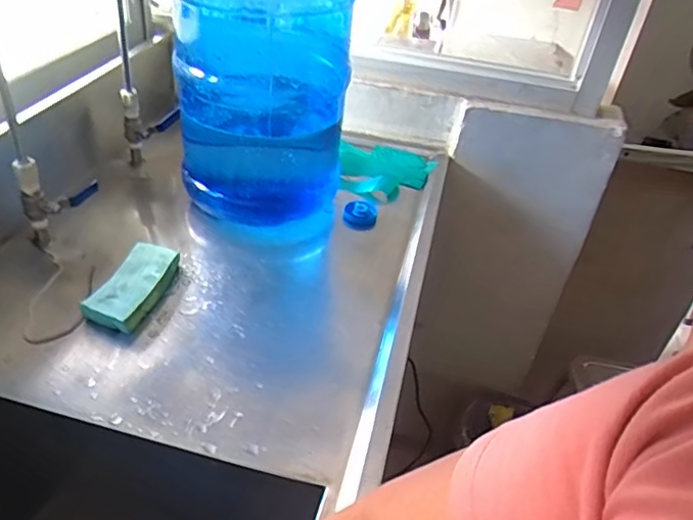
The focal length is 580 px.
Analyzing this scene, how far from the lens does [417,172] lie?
3.704ft

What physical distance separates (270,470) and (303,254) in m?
0.40

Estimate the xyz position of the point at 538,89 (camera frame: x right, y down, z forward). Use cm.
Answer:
(35.5, -31.7, 110.9)

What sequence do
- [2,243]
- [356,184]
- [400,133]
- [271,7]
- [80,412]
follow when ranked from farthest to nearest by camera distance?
[400,133] → [356,184] → [2,243] → [271,7] → [80,412]

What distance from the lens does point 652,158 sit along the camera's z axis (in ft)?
4.16

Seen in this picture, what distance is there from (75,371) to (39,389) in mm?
42

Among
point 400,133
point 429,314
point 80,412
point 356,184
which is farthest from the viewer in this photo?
point 429,314

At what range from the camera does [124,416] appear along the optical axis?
61.8cm

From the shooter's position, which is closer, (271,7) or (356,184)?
(271,7)

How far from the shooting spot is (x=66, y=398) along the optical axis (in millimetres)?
626

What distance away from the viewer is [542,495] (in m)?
0.24

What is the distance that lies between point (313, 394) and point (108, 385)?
233 mm

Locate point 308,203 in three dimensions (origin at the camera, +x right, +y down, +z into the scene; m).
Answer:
(-0.063, -0.092, 0.960)

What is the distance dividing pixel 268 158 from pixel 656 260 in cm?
100.0

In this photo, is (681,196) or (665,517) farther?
(681,196)

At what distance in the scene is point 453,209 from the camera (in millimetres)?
1201

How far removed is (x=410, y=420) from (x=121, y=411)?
113.7cm

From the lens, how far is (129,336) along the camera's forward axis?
28.12 inches

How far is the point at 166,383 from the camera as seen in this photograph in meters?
0.66

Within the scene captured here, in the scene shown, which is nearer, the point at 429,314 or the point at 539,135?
the point at 539,135

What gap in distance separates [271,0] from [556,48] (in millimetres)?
1339

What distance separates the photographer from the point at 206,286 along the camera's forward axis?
2.635ft

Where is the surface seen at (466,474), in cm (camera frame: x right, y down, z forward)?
(6.0, 10.7, 29.0)
